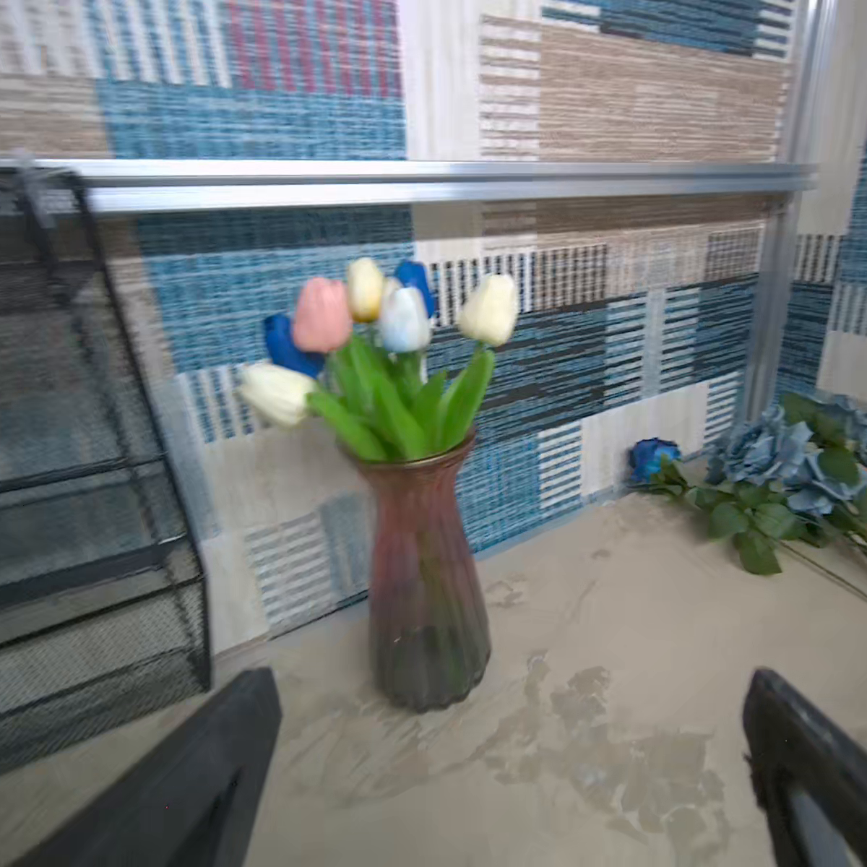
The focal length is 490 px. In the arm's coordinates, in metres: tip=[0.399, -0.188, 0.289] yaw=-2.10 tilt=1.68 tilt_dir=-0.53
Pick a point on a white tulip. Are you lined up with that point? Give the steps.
White tulip: at (486, 320)
Where the gripper would land, going straight down: below the image
Offset right in the image ≈ -0.006 m
Offset up in the image ≈ 0.235 m
Image right, in the arm's axes = (cos(yaw), sin(yaw)) = (cos(-2.10), sin(-2.10)) = (-0.505, -0.863)
Image up, in the arm's axes = (-sin(yaw), cos(yaw)) = (0.863, -0.505)
Move = offset right · image right + offset up · image up = -0.006 · (-0.505, -0.863) + 0.235 · (0.863, -0.505) = (0.206, -0.113) m
Goal = tip + move = (0.399, -0.188) + (0.206, -0.113) = (0.605, -0.301) m
Distance to move = √(0.206² + (-0.113)²) = 0.235 m
Lined up (within 0.02 m)? 0.235 ≥ 0.02, so no
